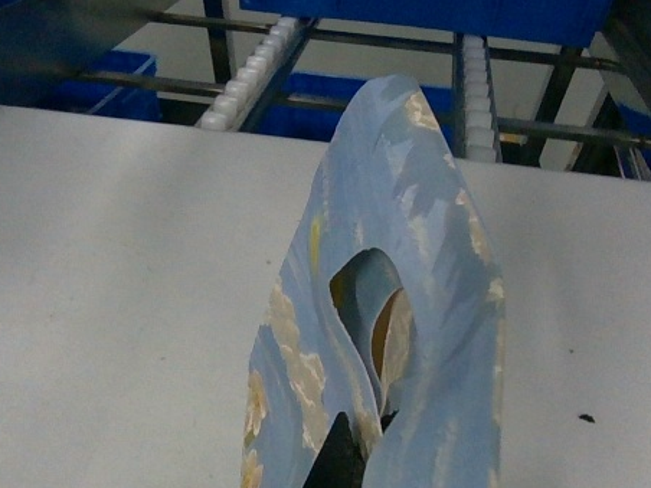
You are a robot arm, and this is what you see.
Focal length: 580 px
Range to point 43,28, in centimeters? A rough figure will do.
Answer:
60 cm
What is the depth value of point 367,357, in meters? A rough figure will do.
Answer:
0.10 m
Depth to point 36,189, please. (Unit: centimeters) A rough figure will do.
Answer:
34 cm
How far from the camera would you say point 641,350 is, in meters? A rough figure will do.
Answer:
0.26 m
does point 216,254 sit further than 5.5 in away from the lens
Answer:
Yep
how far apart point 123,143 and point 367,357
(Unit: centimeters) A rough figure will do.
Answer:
31 cm
